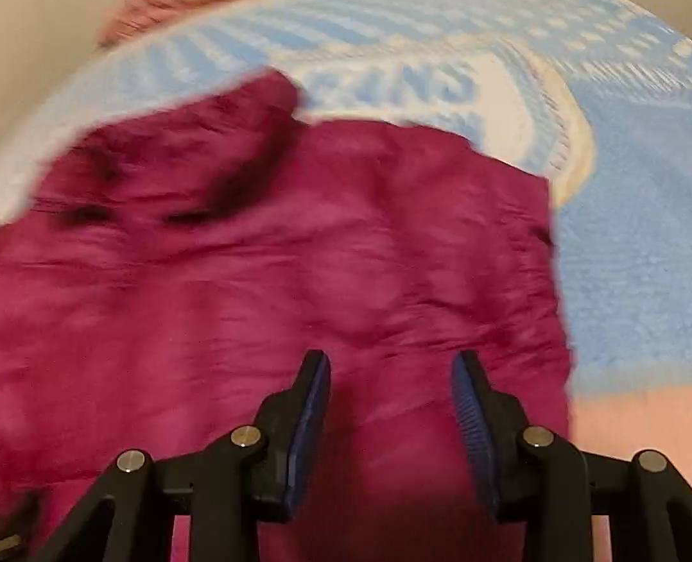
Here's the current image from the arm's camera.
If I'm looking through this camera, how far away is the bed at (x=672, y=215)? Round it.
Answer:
The depth is 0.17 meters.
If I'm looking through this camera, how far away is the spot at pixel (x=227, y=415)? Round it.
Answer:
The depth is 0.14 meters.
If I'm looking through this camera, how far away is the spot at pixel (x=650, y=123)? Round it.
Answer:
The depth is 0.23 meters.
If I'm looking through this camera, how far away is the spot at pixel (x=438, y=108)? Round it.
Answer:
The depth is 0.28 meters.
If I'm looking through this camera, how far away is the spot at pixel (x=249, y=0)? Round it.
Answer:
The depth is 0.79 meters.
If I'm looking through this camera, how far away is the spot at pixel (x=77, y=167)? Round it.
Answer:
The depth is 0.25 meters.
